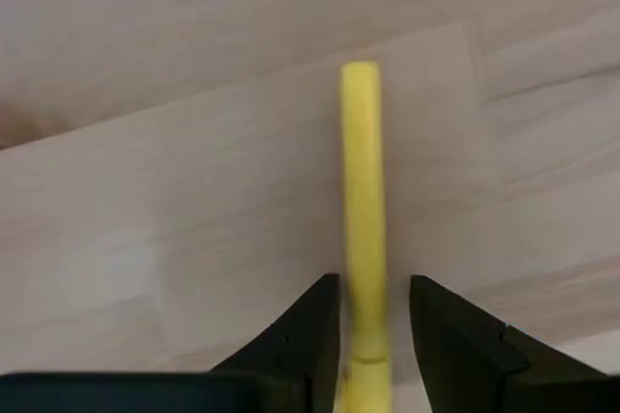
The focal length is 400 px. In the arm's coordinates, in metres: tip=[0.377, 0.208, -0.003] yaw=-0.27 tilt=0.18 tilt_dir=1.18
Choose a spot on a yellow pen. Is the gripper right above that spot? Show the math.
Yellow pen: pixel (360, 184)
Going straight down, the gripper lands at: (372, 289)
Gap right in the picture ≈ -0.005 m
Gap up in the picture ≈ 0.029 m
Picture right, in the arm's axes = (cos(yaw), sin(yaw)) = (cos(-0.27), sin(-0.27)) = (0.964, -0.267)
Picture up, in the arm's axes = (-sin(yaw), cos(yaw)) = (0.267, 0.964)
Move = gap right × picture right + gap up × picture up = -0.005 × (0.964, -0.267) + 0.029 × (0.267, 0.964) = (0.003, 0.029) m
Goal = tip + move = (0.377, 0.208) + (0.003, 0.029) = (0.380, 0.237) m
Length of the move = √(0.003² + 0.029²) = 0.029 m
Lined up (within 0.02 m)? 0.029 ≥ 0.02, so no
